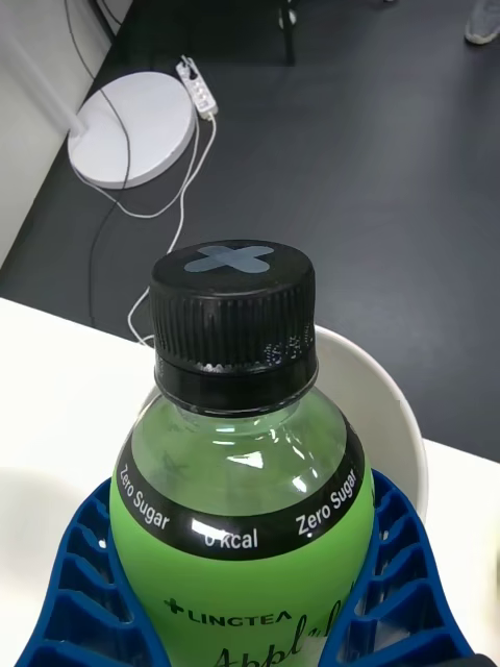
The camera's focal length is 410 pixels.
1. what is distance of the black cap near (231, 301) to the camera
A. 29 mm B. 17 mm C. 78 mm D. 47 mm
C. 78 mm
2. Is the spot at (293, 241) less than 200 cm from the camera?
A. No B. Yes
B. Yes
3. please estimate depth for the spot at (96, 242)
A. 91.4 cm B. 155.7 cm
B. 155.7 cm
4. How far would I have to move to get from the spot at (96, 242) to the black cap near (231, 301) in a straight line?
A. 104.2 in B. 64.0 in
B. 64.0 in
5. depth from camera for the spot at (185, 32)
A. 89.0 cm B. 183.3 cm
B. 183.3 cm
